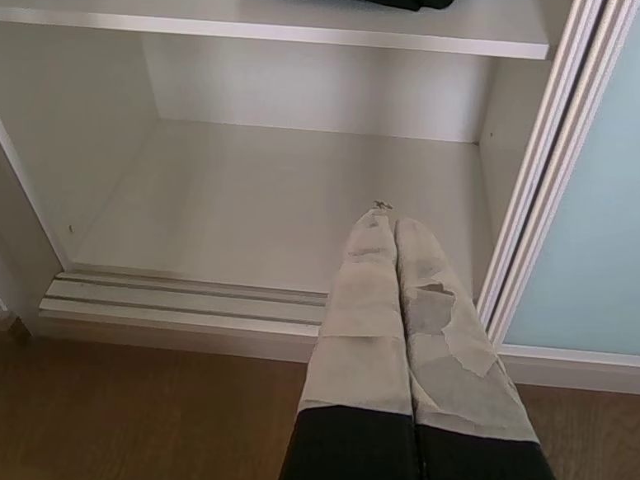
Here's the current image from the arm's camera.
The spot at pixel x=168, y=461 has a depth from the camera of 30.7 inches.
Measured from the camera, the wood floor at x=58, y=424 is 32.2 inches away.
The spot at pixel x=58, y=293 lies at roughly 35.8 inches from the camera.
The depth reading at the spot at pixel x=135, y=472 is 30.3 inches.
